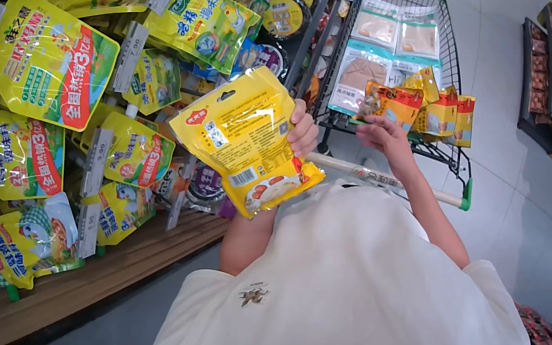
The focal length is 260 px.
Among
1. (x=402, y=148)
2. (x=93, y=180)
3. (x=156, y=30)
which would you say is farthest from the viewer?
(x=402, y=148)

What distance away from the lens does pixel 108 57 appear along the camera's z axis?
0.769 feet

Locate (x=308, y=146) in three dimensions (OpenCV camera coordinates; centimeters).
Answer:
(5.0, -4.1, 39.4)

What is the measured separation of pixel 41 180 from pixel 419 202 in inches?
25.09

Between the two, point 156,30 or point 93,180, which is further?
point 156,30

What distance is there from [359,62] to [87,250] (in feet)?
3.374

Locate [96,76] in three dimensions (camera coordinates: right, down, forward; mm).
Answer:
(-199, -111, 222)

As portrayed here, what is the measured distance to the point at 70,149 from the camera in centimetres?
39.7

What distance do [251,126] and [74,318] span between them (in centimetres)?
43.0

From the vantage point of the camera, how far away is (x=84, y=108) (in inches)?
8.94

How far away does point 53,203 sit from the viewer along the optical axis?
270 mm

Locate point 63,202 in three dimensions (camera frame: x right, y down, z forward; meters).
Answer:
(-0.316, 0.040, 0.284)

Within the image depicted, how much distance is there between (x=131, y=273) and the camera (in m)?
0.449

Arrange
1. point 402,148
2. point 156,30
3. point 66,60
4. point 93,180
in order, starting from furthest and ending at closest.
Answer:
point 402,148 > point 156,30 > point 93,180 > point 66,60

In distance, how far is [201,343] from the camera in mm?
198

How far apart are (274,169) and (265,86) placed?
0.396 ft

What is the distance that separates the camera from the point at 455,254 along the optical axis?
36.0 cm

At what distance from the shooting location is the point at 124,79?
293 millimetres

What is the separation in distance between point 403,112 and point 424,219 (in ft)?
1.481

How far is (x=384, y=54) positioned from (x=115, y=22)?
0.935 metres

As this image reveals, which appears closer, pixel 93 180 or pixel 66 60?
pixel 66 60

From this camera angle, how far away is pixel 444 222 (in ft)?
1.314
